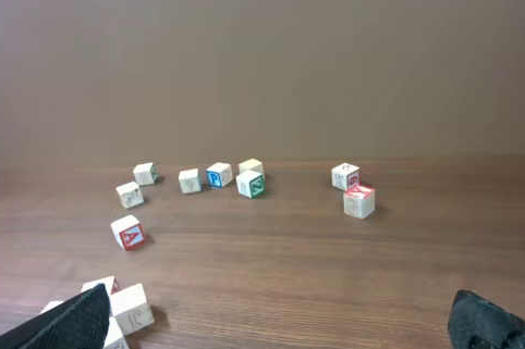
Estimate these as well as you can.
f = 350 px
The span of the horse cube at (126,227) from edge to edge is 1.3 inches.
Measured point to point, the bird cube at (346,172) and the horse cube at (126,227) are 12.0 inches apart.
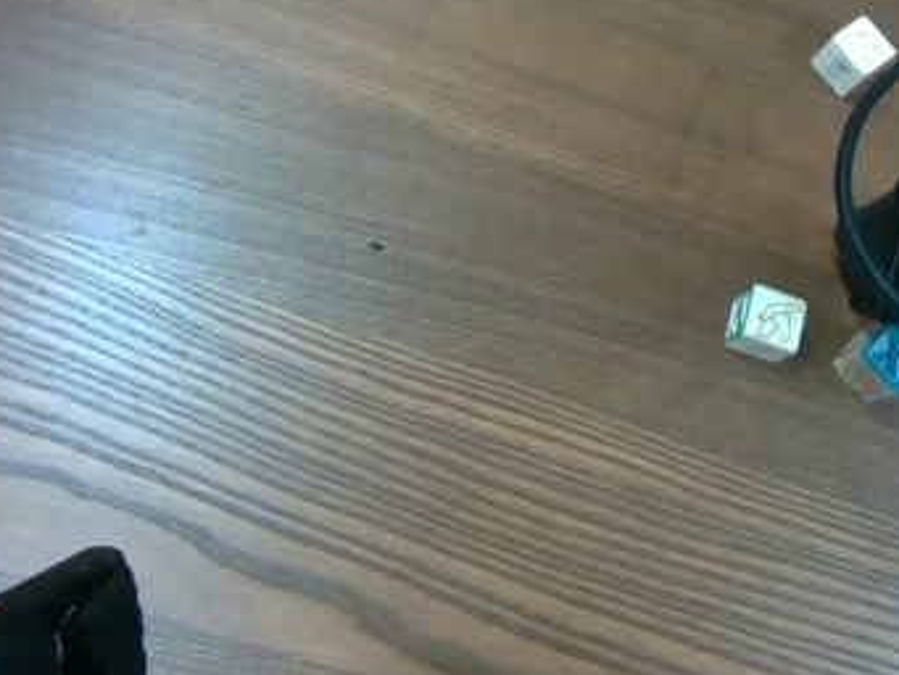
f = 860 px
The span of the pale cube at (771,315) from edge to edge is 1.5 inches.
